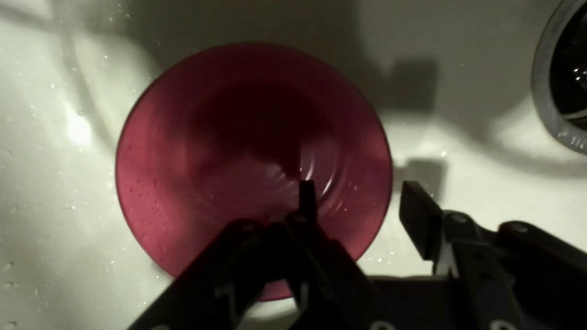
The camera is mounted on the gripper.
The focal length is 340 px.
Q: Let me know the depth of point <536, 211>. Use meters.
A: 0.210 m
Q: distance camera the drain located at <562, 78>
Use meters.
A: 0.193 m
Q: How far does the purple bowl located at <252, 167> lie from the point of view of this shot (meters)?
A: 0.180 m
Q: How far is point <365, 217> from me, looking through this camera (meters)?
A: 0.164 m
